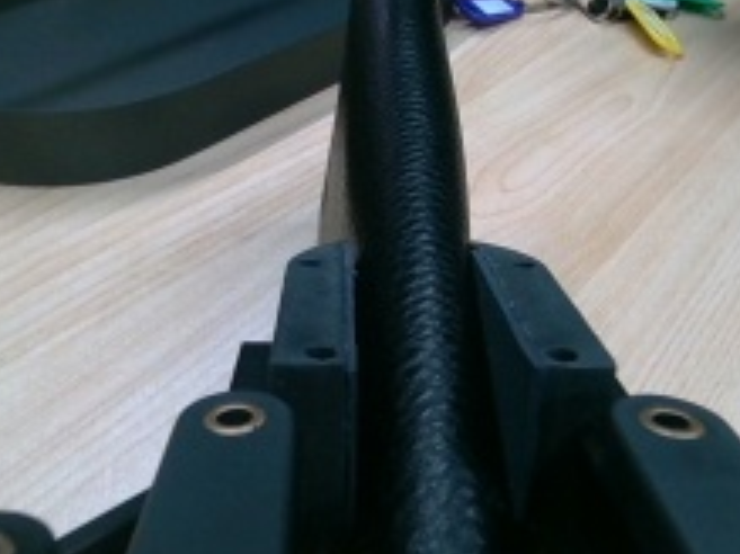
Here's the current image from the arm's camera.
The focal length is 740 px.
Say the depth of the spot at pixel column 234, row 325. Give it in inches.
around 8.5 inches
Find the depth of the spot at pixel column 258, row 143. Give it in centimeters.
around 28.3 centimeters
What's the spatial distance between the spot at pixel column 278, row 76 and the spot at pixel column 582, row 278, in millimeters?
around 138 millimeters
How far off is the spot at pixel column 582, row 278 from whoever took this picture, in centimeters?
around 24.9 centimeters
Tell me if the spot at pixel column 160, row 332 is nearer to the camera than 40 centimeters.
yes
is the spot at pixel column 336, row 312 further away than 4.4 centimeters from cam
yes
